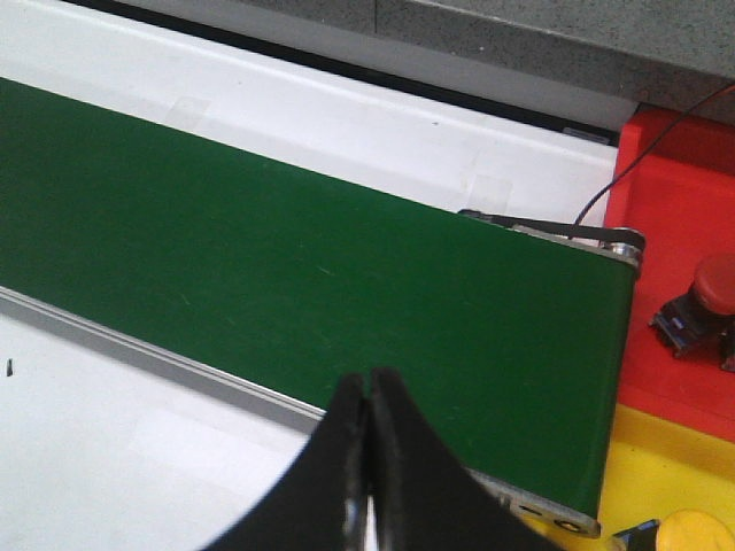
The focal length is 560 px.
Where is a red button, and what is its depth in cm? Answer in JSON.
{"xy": [716, 270], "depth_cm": 32.7}
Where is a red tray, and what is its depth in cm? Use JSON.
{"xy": [678, 198], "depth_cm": 44.6}
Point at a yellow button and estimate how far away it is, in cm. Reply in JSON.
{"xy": [685, 530], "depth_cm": 25.8}
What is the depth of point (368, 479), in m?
0.092
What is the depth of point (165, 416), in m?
0.367
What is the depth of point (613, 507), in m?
0.333
